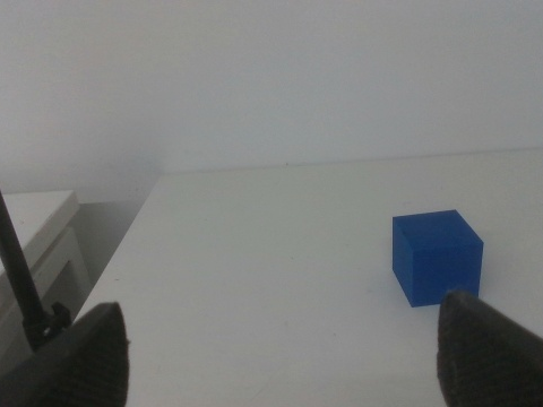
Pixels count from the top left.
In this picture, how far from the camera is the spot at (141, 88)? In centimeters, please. ~61 centimeters
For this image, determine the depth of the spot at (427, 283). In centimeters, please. ~37 centimeters
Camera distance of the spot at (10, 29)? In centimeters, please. ~59 centimeters
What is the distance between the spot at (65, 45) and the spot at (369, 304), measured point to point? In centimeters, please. ~45 centimeters
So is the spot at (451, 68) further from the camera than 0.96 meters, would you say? No
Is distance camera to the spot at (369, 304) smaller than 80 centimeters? Yes
